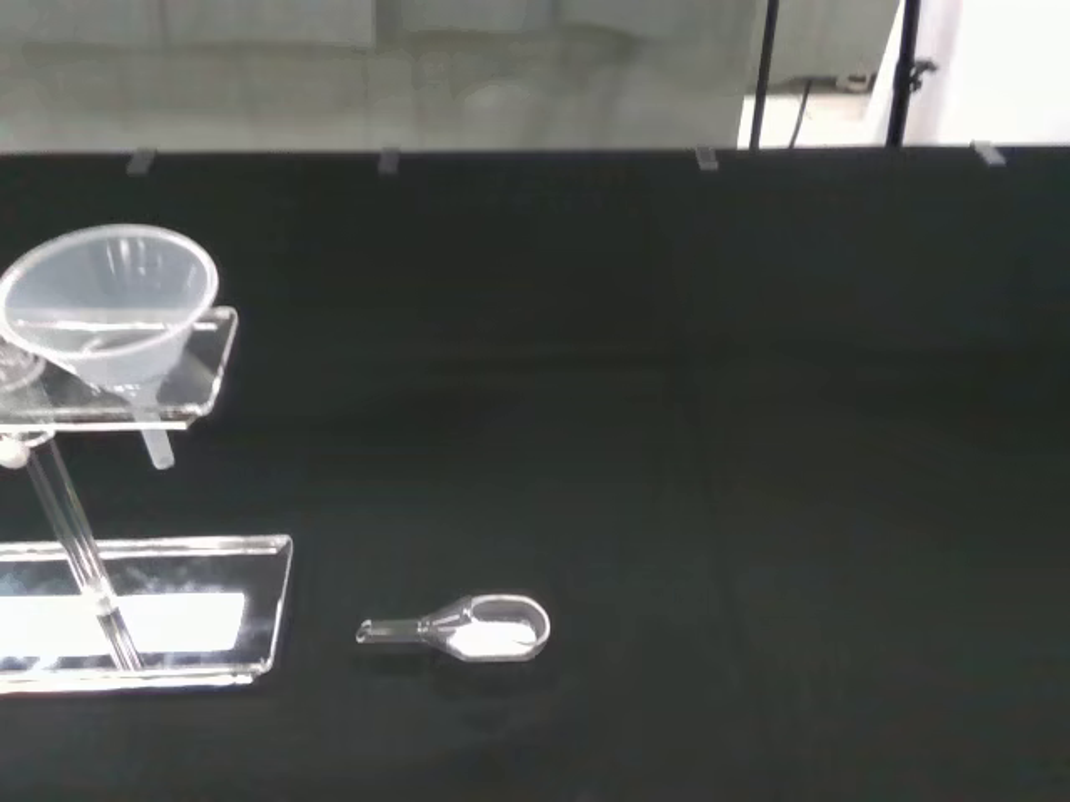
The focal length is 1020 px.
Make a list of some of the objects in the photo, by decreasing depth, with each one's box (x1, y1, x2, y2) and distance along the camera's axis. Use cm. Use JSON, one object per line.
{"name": "clear acrylic stand", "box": [0, 307, 293, 693], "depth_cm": 58.1}
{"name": "clear plastic funnel", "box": [0, 224, 217, 468], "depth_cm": 48.4}

